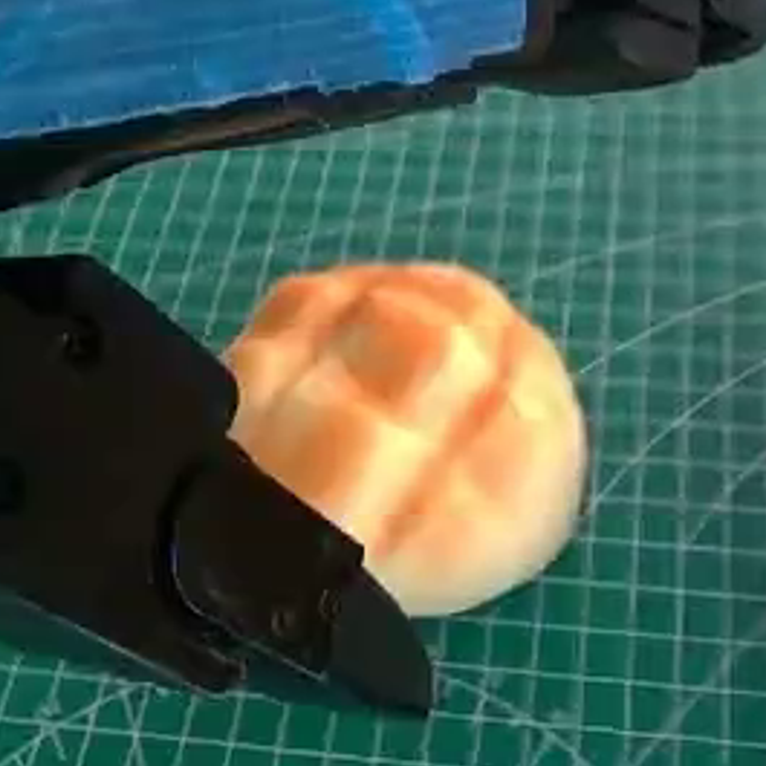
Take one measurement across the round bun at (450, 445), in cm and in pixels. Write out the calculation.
Physical size ≈ 7.6 cm
Endpoints: (283, 278), (557, 552)
Apparent size = √((557 − 283)² + (552 − 278)²) = 387 px
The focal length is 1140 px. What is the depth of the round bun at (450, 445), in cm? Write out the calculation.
Distance from the camera = focal length × physical size / apparent size = 1140 × 7.6 / 387 = 22.4 cm
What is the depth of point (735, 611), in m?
0.237
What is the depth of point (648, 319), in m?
0.279
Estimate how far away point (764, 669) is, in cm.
23.0
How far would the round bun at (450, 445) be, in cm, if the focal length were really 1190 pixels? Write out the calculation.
Distance from the camera = focal length × physical size / apparent size = 1190 × 7.6 / 387 = 23.4 cm
